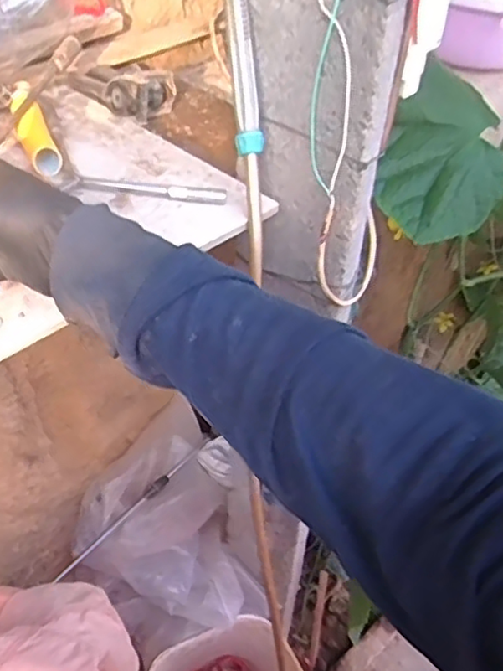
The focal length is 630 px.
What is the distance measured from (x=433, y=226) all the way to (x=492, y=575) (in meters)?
0.473

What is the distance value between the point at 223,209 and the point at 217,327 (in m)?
0.238

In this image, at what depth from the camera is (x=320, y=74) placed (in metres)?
0.538

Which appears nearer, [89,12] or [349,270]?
[349,270]

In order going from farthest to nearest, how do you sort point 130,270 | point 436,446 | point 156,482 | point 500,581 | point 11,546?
point 156,482, point 11,546, point 130,270, point 436,446, point 500,581

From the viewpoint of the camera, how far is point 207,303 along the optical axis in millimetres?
366

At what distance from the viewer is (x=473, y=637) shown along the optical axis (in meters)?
0.303

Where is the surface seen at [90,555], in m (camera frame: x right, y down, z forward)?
(-0.252, 0.347, 0.926)

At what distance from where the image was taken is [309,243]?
62.3 centimetres

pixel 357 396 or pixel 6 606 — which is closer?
pixel 357 396

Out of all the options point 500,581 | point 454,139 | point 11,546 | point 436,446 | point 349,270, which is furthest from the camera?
point 11,546

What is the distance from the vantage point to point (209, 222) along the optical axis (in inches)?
22.13

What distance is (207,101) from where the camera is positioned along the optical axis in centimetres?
76.7

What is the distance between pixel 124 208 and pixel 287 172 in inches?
6.01

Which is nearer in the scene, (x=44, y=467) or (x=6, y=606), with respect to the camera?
(x=6, y=606)

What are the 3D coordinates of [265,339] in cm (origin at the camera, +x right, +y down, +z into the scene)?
(0.7, 0.4, 35.5)

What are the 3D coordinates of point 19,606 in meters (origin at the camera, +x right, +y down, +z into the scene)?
(-0.264, 0.309, 0.655)

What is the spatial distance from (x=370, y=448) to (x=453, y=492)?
4.5 centimetres

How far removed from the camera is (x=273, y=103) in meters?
0.583

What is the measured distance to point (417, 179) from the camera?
27.45 inches

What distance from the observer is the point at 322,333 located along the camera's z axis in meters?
0.358

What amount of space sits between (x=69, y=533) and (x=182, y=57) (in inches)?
28.57

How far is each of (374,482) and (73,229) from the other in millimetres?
225
